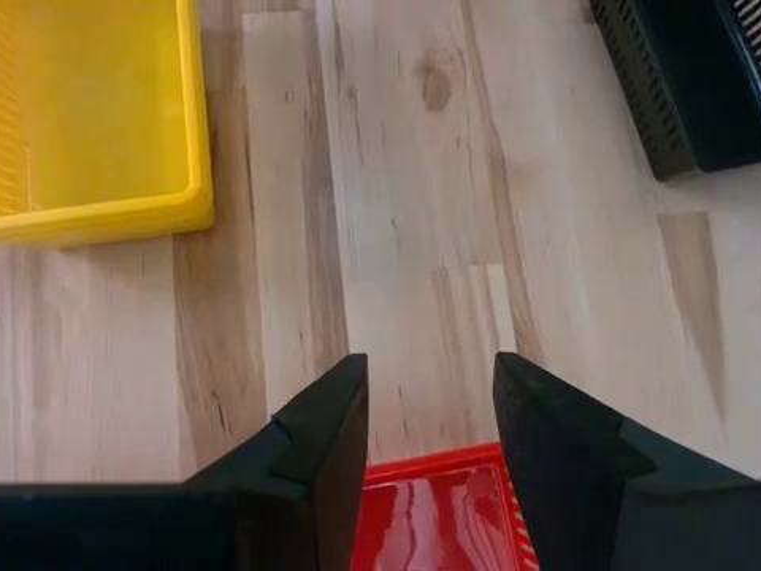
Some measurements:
Prompt: How far across, left or right, is the black basket at (752, 80) from the jaws, in cm? Positive means left.
Response: -21.2

Prompt: Left or right of the gripper: the yellow basket at (57, 159)?
Response: left

Prompt: Move the jaws to point at the red basket at (441, 522): how far each way, in cm? Use signs: + is left and up.
Response: -1.5, -13.7

Prompt: Along the approach axis only, how far from the fingertips to the black basket at (752, 80), in cm?
Response: 24.4

Prompt: Distance from the jaw tips to the yellow basket at (57, 159) along the approach axis, in cm?
Response: 18.8

